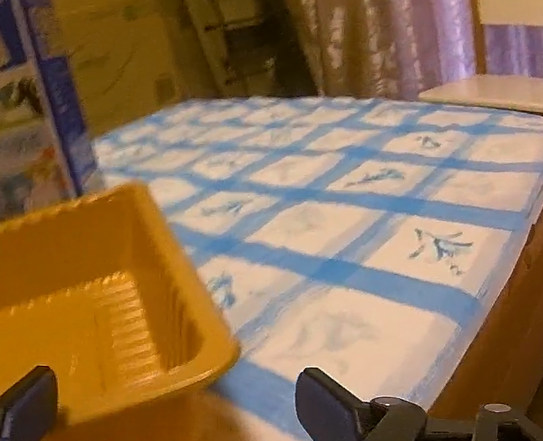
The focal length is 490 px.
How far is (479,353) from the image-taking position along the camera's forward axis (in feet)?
0.89

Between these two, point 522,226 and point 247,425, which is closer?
point 247,425

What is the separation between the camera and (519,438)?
7.8 cm

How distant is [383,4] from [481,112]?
1.11 meters

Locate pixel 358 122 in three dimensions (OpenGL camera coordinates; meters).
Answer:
(0.126, 0.138, -0.702)

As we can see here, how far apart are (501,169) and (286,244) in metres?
0.24

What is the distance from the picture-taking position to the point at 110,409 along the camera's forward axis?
156 mm

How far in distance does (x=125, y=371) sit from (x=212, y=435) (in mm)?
81

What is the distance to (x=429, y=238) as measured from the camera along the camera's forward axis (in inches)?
14.16

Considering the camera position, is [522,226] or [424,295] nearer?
[424,295]

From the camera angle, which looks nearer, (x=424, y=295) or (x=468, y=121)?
(x=424, y=295)

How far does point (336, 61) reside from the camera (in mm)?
1814

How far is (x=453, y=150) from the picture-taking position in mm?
531

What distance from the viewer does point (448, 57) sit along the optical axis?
1.48 meters

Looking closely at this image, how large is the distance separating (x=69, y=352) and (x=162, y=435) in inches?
5.45

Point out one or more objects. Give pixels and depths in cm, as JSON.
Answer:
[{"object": "empty yellow plastic tray", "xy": [43, 301], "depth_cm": 36.1}]

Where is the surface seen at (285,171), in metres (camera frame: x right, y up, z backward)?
(0.017, 0.055, -0.561)

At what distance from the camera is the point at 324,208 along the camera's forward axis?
0.44 meters
